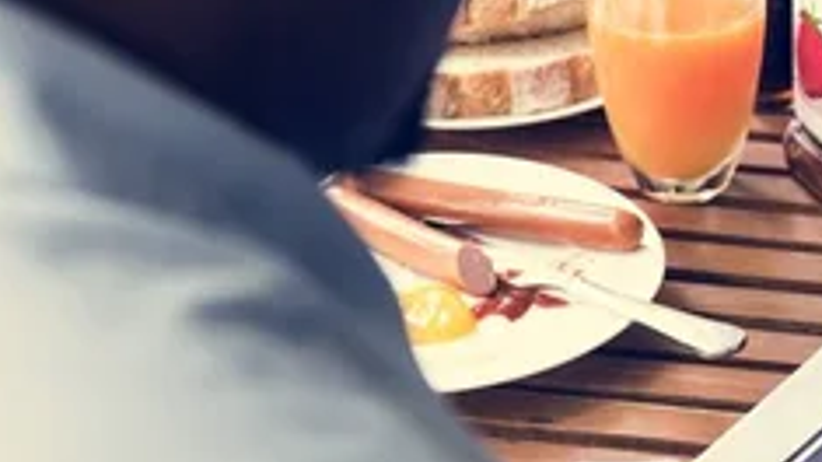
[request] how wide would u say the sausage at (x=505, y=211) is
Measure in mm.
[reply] The sausage at (x=505, y=211): about 21 mm.
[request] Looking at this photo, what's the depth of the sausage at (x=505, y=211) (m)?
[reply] About 1.76 m.
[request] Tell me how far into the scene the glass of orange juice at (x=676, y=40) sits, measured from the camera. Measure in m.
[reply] Looks like 1.77 m.
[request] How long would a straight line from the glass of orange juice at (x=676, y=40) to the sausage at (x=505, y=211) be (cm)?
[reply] About 12 cm apart.
